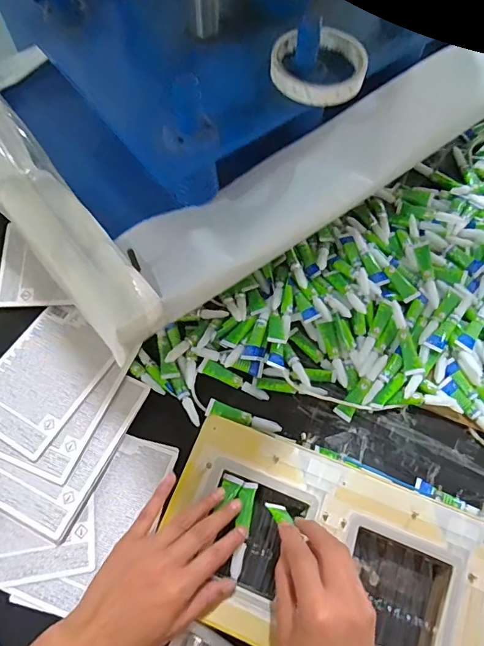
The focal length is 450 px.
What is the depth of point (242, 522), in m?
0.411
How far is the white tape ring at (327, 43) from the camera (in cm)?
43.3
